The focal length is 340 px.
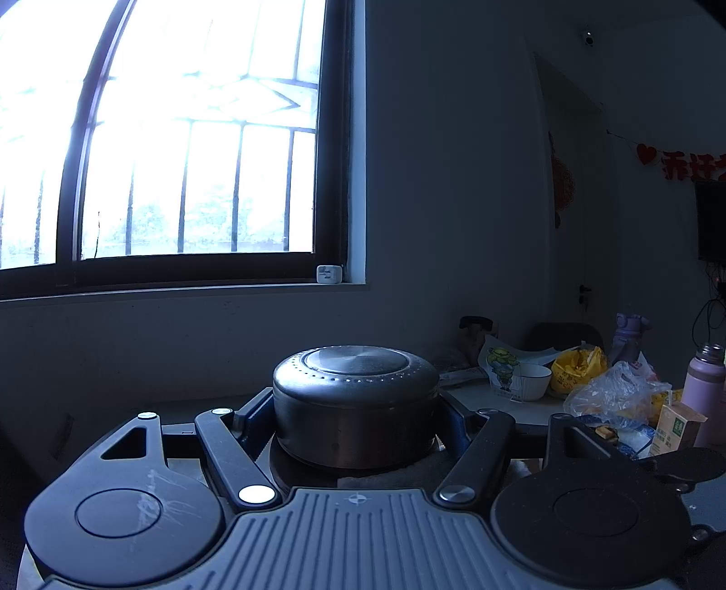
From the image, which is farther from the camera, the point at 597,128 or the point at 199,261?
the point at 597,128

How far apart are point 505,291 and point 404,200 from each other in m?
0.47

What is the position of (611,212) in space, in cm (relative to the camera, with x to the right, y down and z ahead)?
(169.5, -70.3, 170.7)

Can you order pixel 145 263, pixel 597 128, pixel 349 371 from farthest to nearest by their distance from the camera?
pixel 597 128 > pixel 145 263 > pixel 349 371

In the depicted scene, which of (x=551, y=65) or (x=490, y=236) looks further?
(x=551, y=65)

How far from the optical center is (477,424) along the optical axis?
0.10 m

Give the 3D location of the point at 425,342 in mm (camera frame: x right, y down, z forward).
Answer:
(183, 66, 900)

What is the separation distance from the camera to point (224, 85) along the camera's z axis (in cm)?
72.9

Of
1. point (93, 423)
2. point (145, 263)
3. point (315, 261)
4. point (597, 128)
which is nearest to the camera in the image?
point (93, 423)

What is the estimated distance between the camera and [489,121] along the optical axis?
3.215ft

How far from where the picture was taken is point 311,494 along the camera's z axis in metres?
0.06

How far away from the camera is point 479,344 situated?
0.85 meters

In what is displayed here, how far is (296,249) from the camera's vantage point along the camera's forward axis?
896 mm

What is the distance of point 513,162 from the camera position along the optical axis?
104.6 cm

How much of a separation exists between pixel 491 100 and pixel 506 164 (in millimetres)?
265

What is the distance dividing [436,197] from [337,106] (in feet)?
1.27

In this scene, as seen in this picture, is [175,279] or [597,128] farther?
[597,128]

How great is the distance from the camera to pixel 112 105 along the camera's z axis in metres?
0.59

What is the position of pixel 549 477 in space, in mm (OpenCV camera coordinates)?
(44, 36, 62)

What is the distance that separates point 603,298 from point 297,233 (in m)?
2.00

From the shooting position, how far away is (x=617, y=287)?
1.75 meters

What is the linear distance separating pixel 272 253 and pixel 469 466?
0.82 metres

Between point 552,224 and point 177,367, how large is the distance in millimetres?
1395
